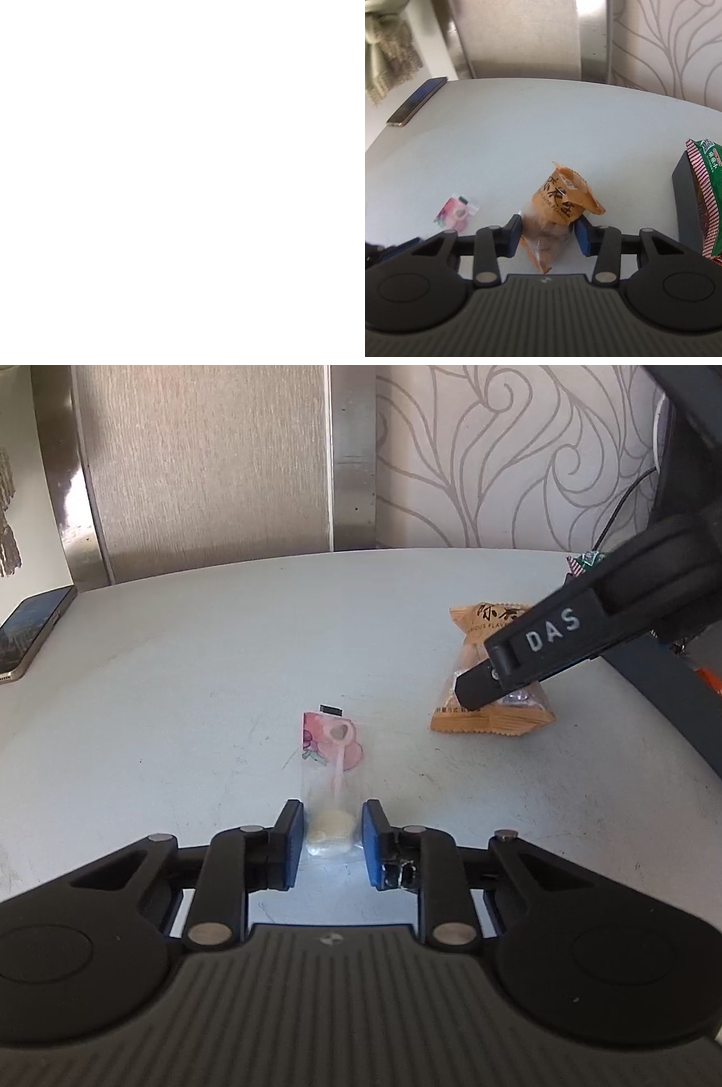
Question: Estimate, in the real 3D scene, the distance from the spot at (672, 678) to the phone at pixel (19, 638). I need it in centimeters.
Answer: About 52.4 cm

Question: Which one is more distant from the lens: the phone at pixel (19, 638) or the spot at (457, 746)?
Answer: The phone at pixel (19, 638)

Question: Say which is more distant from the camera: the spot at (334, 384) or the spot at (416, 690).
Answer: The spot at (334, 384)

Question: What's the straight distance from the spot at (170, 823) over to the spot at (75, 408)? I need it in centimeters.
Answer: About 46.6 cm

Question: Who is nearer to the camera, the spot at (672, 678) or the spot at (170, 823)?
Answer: The spot at (170, 823)

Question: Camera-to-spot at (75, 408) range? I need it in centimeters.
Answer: About 27.3 cm

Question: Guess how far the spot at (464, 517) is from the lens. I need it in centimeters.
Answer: About 52.6 cm

